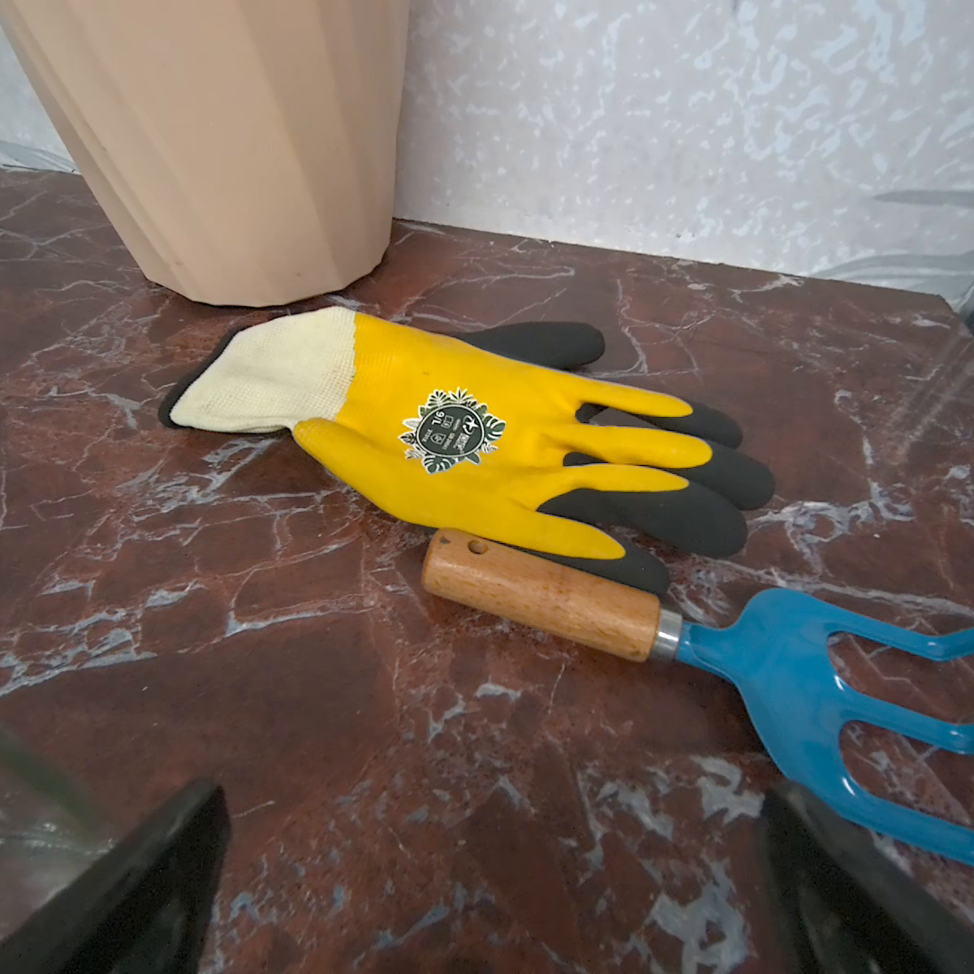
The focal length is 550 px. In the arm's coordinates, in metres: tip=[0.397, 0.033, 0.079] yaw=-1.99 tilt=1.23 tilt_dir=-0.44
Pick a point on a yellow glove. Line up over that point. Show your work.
Yellow glove: pixel (446, 428)
Going straight down, the gripper lands at: (478, 893)
Gap right in the picture ≈ -0.018 m
Gap up in the picture ≈ 0.152 m
Picture right, in the arm's axes = (cos(yaw), sin(yaw)) = (cos(-1.99), sin(-1.99)) = (-0.407, -0.913)
Picture up, in the arm's axes = (-sin(yaw), cos(yaw)) = (0.913, -0.407)
Move = gap right * picture right + gap up * picture up = -0.018 * (-0.407, -0.913) + 0.152 * (0.913, -0.407) = (0.146, -0.045) m
New position = tip + move = (0.397, 0.033) + (0.146, -0.045) = (0.543, -0.012) m
Distance to move = sqrt(0.146^2 + (-0.045)^2) = 0.153 m
Lined up before the move (within 0.02 m)? 0.153 >= 0.02, so no
